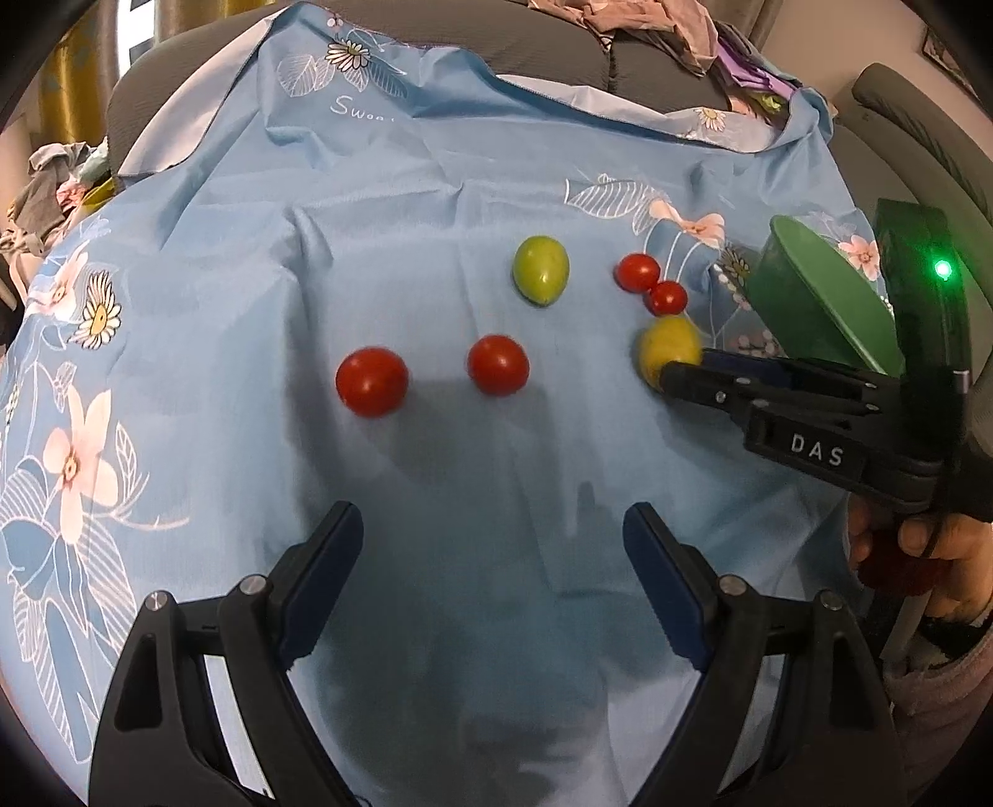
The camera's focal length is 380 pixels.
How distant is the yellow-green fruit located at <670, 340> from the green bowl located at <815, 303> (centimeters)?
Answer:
around 12.3 cm
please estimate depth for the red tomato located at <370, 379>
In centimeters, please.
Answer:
around 14.8 cm
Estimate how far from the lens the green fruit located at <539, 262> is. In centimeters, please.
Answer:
around 20.3 cm
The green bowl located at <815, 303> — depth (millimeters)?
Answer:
around 179 mm
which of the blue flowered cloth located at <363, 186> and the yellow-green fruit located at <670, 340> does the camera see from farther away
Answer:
the blue flowered cloth
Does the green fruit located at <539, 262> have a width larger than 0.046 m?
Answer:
no
